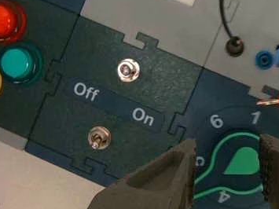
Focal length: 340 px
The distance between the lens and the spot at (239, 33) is 230 mm.
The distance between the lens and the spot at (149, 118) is 247 mm.
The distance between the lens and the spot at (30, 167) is 361 mm.
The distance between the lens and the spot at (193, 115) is 240 mm.
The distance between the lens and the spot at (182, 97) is 241 mm.
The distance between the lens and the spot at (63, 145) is 263 mm.
